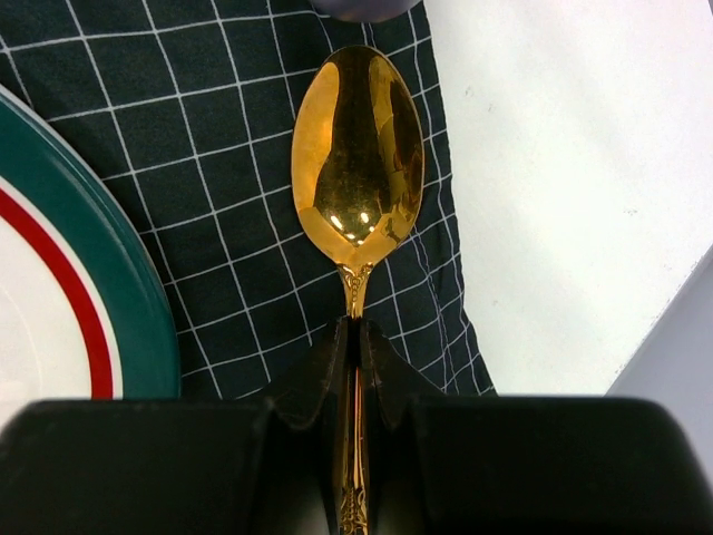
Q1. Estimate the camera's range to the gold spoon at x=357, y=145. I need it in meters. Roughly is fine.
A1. 0.12 m.

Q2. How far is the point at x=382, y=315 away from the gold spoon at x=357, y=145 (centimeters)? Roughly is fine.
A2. 7 cm.

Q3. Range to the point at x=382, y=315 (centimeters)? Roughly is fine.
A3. 16 cm.

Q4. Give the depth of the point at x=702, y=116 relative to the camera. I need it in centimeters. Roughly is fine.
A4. 24 cm.

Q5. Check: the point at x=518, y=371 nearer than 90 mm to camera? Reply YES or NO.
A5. NO.

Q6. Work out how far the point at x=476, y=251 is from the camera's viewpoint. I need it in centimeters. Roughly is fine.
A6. 19 cm.

